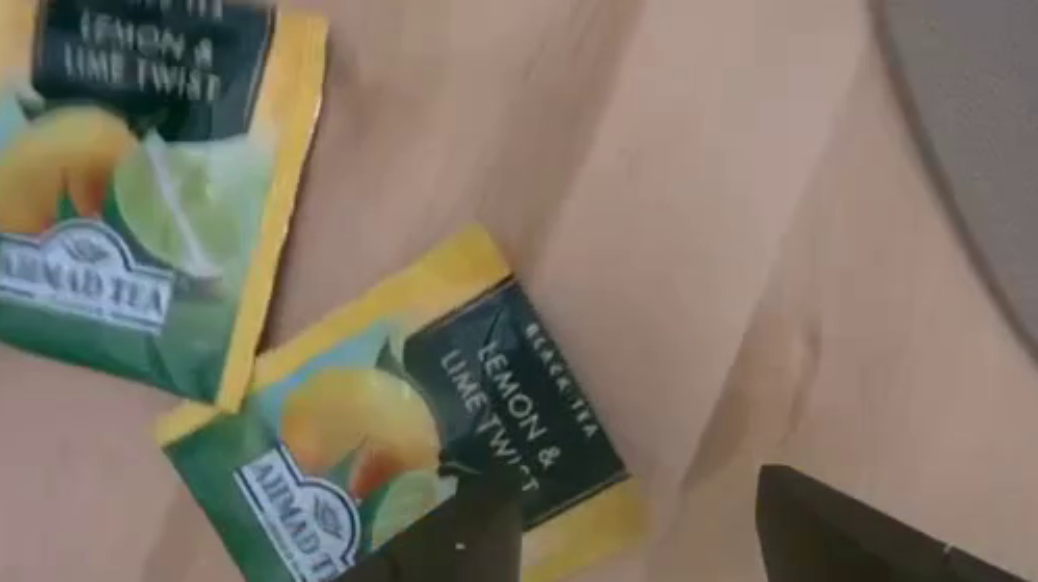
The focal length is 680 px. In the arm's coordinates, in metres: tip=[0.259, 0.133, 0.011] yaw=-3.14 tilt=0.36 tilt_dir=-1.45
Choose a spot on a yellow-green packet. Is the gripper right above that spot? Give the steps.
Yellow-green packet: at (419, 398)
Going straight down, the gripper lands at: (642, 474)
Error right in the image ≈ -0.043 m
Error up in the image ≈ 0.014 m
Image right, in the arm's axes = (cos(yaw), sin(yaw)) = (cos(-3.14), sin(-3.14)) = (-1.000, -0.002)
Image up, in the arm's axes = (-sin(yaw), cos(yaw)) = (0.002, -1.000)
Move = error right · image right + error up · image up = -0.043 · (-1.000, -0.002) + 0.014 · (0.002, -1.000) = (0.043, -0.014) m
Goal = tip + move = (0.259, 0.133) + (0.043, -0.014) = (0.302, 0.119) m
Distance to move = √(0.043² + (-0.014)²) = 0.045 m
Lined up (within 0.02 m)? 0.045 ≥ 0.02, so no
